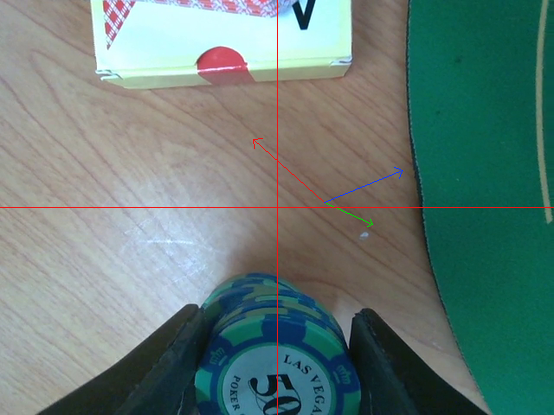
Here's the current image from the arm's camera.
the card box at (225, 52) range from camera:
8.3 cm
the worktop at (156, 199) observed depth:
11.2 cm
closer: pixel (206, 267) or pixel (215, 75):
pixel (215, 75)
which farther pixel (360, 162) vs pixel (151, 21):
pixel (360, 162)
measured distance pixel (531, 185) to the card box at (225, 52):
9.6 cm
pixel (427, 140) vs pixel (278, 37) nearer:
pixel (278, 37)
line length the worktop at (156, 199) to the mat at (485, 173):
10.3 cm
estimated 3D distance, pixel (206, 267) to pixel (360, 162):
6.1 cm
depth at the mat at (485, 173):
10.1 cm
